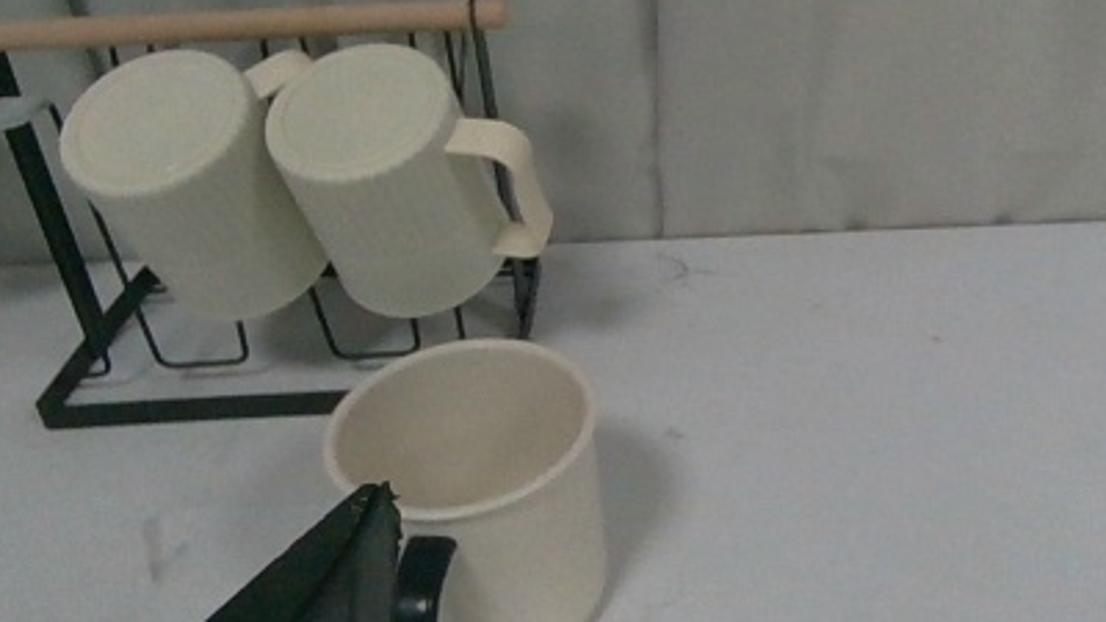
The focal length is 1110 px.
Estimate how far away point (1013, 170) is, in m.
0.633
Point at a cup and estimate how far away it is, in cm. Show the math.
Pixel: (476, 429)
Endpoints: (409, 357), (587, 617)
Size in the image = √((587 - 409)² + (617 - 357)²) = 315 px
Physical size ≈ 11.7 cm
Depth = focal length · physical size / size in the image = 1110 · 11.7 / 315 = 41.2 cm
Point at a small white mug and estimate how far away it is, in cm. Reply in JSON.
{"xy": [164, 139], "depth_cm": 42.6}
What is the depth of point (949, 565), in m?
0.431
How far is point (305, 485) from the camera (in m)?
0.480
